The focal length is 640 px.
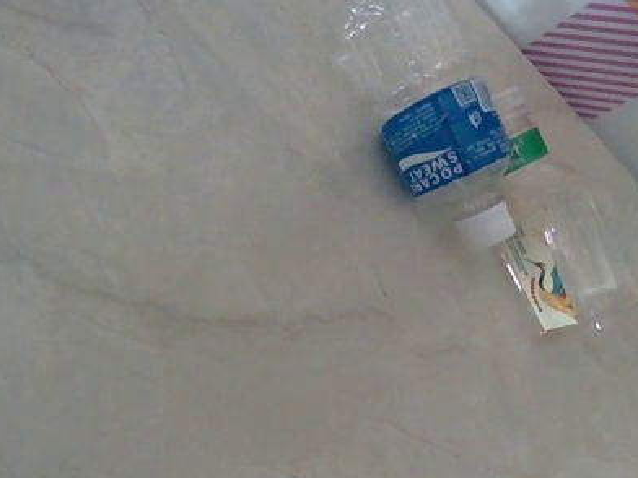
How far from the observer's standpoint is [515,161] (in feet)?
1.261

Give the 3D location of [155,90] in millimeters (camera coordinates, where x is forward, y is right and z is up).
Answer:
(315, -77, 70)

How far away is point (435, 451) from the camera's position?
1.129 ft

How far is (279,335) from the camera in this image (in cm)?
31.2

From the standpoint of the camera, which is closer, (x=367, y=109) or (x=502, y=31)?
(x=367, y=109)

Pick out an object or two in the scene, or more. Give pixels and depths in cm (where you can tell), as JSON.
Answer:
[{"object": "blue-label bottle", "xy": [443, 153], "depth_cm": 34.1}, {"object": "small clear bottle", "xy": [562, 251]}]

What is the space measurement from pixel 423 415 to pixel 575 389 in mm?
143

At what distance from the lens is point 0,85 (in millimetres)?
276

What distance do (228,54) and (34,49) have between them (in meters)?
0.095

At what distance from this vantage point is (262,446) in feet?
0.952

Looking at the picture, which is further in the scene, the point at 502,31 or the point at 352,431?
the point at 502,31

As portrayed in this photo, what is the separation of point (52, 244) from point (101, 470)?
3.70 inches

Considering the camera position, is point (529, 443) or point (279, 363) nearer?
point (279, 363)

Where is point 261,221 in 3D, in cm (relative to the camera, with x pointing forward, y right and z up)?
(32.6, -2.9, 0.8)

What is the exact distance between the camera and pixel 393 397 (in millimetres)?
339

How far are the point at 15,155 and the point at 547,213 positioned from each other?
0.980 ft

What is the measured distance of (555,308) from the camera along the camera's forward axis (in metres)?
0.395

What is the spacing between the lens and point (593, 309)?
0.416 metres
